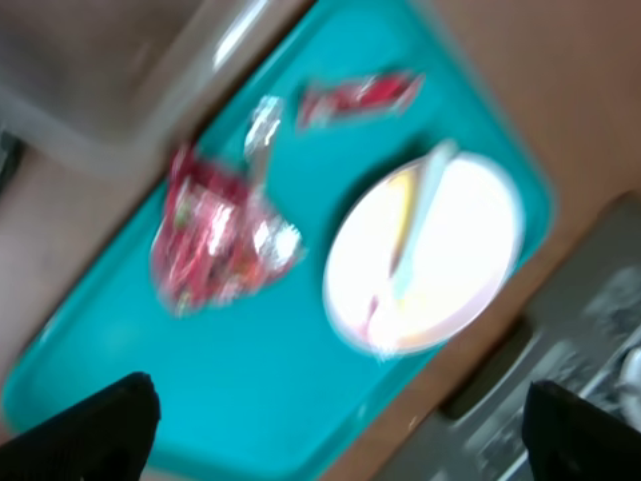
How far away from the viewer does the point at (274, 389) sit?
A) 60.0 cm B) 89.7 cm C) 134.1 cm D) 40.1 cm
D
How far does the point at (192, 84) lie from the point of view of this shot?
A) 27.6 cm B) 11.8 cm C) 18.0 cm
A
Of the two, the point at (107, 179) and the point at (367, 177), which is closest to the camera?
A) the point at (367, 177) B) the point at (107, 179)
B
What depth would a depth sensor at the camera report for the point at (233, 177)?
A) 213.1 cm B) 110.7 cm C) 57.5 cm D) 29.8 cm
D
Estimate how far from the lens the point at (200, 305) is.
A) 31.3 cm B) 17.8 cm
A
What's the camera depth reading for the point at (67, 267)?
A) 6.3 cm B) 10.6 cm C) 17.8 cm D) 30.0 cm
D
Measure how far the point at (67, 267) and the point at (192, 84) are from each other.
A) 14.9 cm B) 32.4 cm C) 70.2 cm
A
